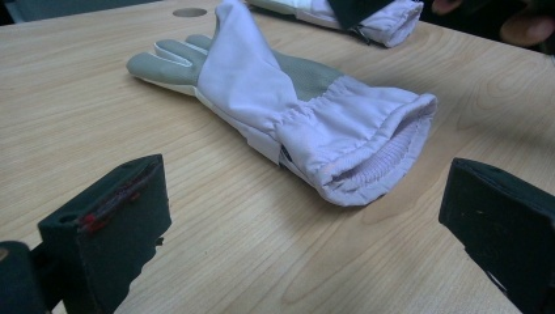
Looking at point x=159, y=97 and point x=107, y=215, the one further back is point x=159, y=97.
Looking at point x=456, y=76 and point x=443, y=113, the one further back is point x=456, y=76.
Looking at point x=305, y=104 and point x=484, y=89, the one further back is point x=484, y=89.
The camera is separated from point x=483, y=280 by 12.8 cm.
